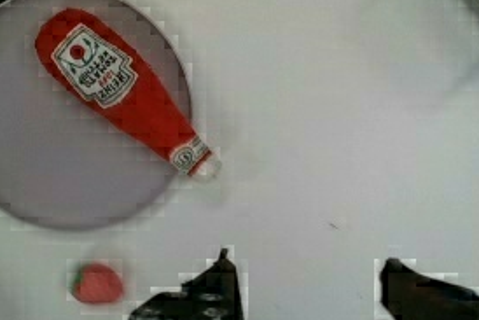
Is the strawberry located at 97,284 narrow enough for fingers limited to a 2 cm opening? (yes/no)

No

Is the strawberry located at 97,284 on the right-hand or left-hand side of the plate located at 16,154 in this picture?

Right

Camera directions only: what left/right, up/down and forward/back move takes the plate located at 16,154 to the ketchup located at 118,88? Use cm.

Right by 10.8 cm; up by 6.0 cm; back by 3.8 cm

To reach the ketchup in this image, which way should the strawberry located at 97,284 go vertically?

Up

